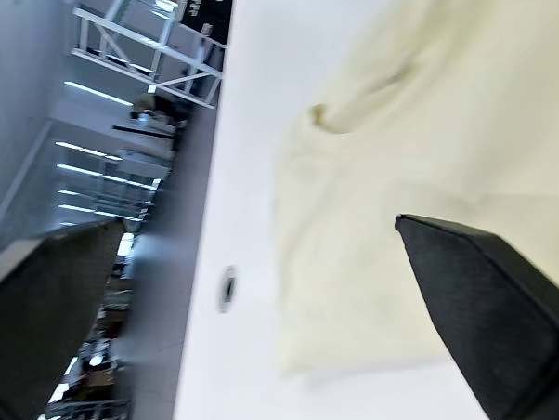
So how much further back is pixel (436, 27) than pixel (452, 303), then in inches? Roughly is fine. 5 inches
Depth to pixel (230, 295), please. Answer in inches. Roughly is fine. 17 inches
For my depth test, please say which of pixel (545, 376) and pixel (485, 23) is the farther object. pixel (485, 23)
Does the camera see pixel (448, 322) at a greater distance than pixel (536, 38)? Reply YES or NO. NO
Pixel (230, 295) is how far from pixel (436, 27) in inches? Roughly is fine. 16 inches
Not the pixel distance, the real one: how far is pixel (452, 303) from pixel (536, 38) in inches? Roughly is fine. 6 inches
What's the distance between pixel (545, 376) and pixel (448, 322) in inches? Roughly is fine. 1 inch
